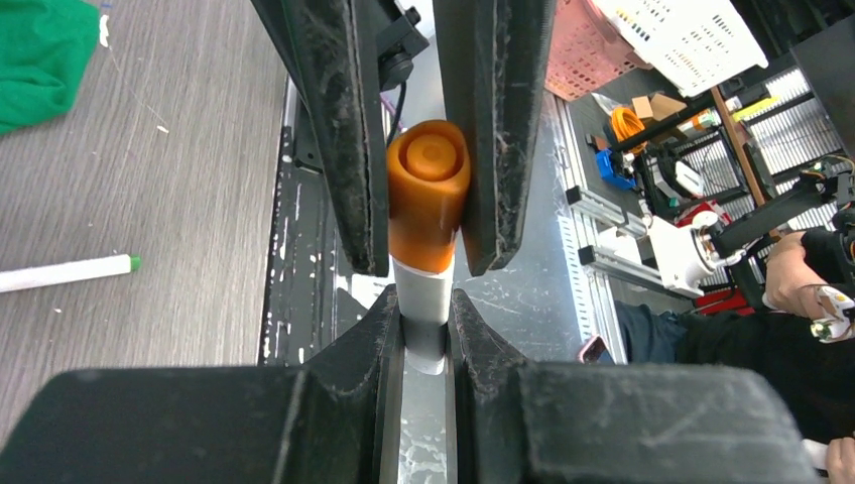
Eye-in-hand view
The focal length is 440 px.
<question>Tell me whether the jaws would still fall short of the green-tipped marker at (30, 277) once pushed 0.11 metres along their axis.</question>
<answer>No.</answer>
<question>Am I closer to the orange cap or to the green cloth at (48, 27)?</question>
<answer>The orange cap.</answer>
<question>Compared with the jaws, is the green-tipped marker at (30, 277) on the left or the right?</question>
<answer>Left.</answer>
